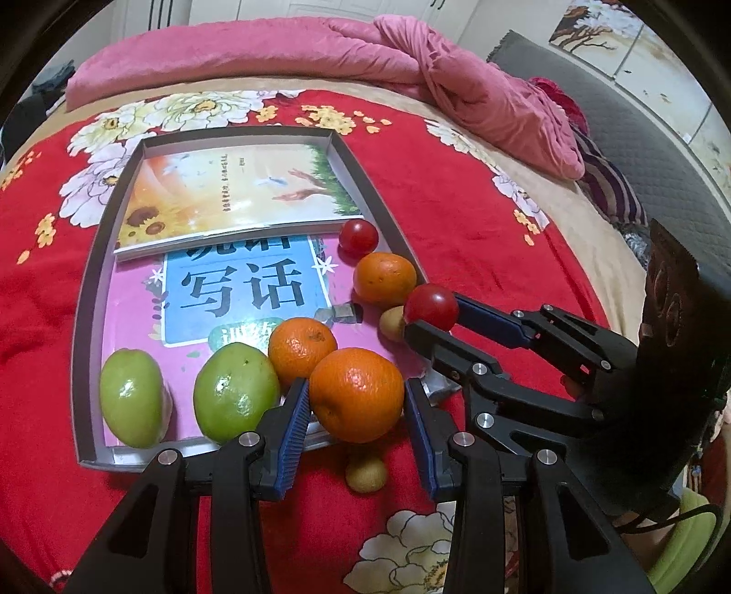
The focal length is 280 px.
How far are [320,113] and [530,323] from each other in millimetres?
376

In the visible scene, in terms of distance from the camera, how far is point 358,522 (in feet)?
0.43

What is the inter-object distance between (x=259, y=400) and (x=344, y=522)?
0.290 feet

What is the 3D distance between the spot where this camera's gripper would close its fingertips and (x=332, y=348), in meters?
0.03

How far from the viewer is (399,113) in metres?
0.40

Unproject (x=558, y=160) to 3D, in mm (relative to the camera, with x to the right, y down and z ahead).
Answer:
(529, -408, 531)

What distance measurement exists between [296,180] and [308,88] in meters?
0.37

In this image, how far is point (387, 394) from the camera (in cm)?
10.6

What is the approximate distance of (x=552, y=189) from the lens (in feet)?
1.73

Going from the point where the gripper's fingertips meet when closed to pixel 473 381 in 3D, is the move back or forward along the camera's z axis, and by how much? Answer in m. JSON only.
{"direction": "back", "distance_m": 0.023}

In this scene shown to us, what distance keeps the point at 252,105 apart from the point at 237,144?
131 mm

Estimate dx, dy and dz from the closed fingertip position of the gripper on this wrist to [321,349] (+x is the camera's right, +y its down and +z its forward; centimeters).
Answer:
(-2.0, -1.6, 1.1)

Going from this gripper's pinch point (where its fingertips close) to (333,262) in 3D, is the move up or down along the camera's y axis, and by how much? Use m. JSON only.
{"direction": "up", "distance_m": 0.073}

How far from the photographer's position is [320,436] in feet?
0.41

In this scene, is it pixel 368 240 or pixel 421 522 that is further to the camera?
pixel 368 240

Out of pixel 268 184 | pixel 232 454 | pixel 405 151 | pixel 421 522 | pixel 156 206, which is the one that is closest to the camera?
pixel 232 454

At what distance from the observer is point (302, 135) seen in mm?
269

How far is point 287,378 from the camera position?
137mm

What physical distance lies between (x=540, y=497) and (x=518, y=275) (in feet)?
0.90

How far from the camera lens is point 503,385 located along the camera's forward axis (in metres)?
0.10

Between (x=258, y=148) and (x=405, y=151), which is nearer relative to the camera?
(x=258, y=148)

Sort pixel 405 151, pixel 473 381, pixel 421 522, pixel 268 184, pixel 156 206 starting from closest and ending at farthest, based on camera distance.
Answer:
1. pixel 473 381
2. pixel 421 522
3. pixel 156 206
4. pixel 268 184
5. pixel 405 151

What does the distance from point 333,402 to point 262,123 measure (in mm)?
348

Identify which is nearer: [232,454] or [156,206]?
[232,454]

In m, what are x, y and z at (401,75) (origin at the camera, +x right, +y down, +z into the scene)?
(0.105, -0.608, 0.525)

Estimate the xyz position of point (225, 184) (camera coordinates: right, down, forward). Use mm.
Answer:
(-119, -113, 209)

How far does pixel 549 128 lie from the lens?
504 millimetres
